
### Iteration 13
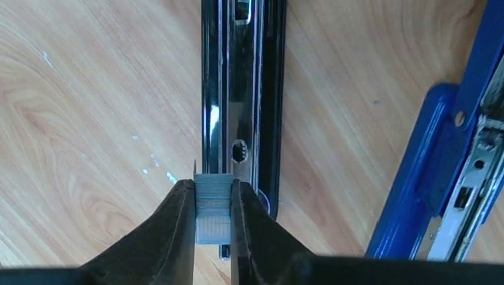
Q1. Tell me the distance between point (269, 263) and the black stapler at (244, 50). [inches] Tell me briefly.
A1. About 3.7 inches apart.

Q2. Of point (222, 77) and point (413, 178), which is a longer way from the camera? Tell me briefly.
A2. My answer is point (413, 178).


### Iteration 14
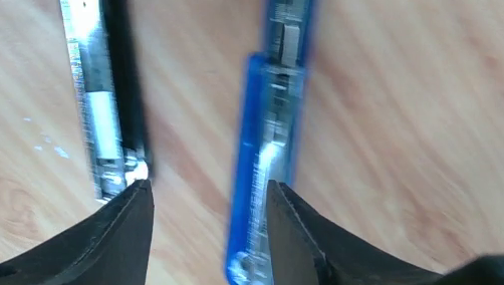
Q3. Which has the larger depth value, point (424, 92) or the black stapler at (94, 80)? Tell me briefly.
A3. Looks like point (424, 92).

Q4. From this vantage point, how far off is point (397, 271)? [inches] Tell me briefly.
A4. About 2.9 inches from the camera.

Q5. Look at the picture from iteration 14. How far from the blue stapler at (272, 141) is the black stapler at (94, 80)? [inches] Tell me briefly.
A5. Straight line: 3.8 inches.

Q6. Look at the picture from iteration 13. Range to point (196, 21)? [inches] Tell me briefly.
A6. It's roughly 6.9 inches from the lens.

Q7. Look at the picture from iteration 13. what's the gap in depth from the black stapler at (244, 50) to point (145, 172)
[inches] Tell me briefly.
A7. Something like 2.1 inches.

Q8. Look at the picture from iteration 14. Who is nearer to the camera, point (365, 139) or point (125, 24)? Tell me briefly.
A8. Point (125, 24) is closer.

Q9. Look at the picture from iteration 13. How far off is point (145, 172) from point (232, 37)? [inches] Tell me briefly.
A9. roughly 3.5 inches

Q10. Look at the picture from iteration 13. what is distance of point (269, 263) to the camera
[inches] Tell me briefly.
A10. Estimated at 3.1 inches.

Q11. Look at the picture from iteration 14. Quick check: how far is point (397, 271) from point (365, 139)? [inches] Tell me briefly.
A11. Around 7.7 inches.

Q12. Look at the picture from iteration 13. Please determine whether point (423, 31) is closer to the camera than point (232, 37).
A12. No.

